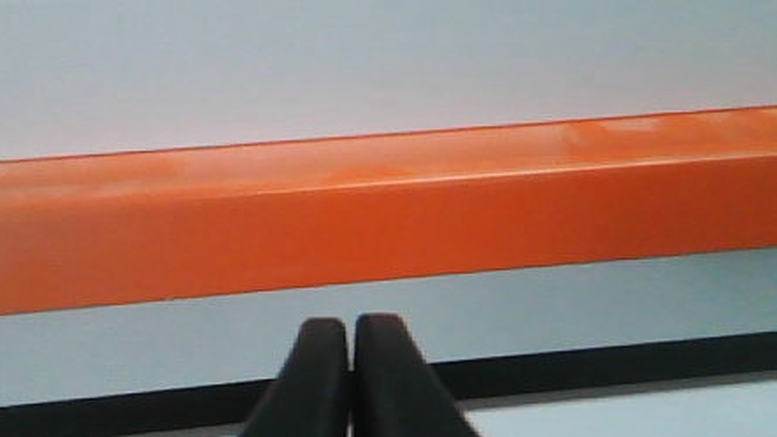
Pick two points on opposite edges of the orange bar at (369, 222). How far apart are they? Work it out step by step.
Real span ≈ 3.0 cm
Endpoints: (364, 138), (374, 280)
Span in the image = sqrt((374 - 364)^2 + (280 - 138)^2) = 142 px
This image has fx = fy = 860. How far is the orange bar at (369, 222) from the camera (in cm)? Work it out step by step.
Distance from the camera = focal length * real span / span in the image = 860 * 3.0 / 142 = 18.2 cm
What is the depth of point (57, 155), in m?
0.179
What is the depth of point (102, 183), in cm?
17.1
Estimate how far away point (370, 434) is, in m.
0.089
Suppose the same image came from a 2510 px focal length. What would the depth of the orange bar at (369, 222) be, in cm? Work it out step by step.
Distance from the camera = focal length * real span / span in the image = 2510 * 3.0 / 142 = 53.0 cm
